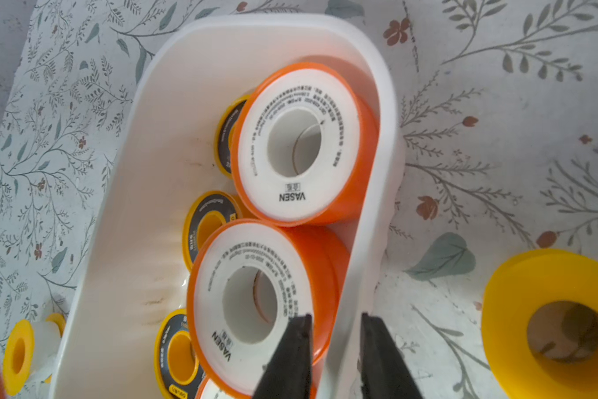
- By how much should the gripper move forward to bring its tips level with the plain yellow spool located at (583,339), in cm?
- Along the gripper's pointing direction, the plain yellow spool located at (583,339) lies ahead of the fingertips by 1.7 cm.
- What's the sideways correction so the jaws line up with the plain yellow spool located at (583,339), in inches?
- The arm's lateral step to align the jaws with the plain yellow spool located at (583,339) is 4.0 in to the right.
